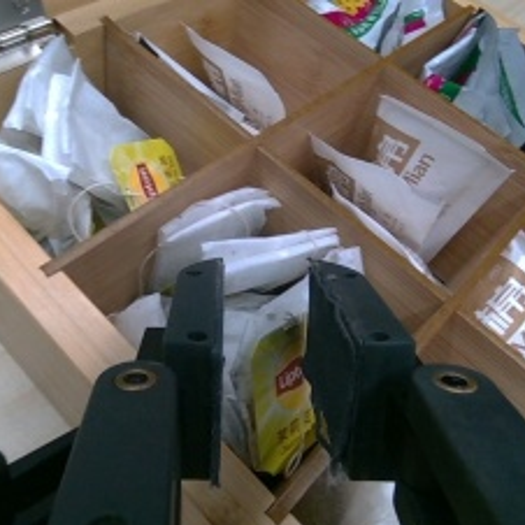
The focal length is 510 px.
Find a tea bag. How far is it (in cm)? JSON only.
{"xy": [224, 217], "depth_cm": 14.0}
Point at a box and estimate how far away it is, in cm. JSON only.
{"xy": [42, 298], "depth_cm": 11.1}
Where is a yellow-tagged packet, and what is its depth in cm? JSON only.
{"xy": [145, 166], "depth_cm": 15.2}
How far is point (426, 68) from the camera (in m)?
0.182
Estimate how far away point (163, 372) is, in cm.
7.1
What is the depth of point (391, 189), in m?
0.162
